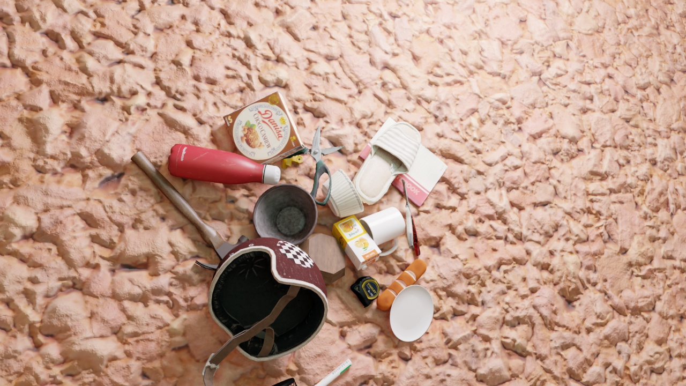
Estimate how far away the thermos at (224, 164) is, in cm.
108.5
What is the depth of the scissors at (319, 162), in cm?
114.8
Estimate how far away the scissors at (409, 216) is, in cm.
120.6
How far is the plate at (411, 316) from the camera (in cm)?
117.2
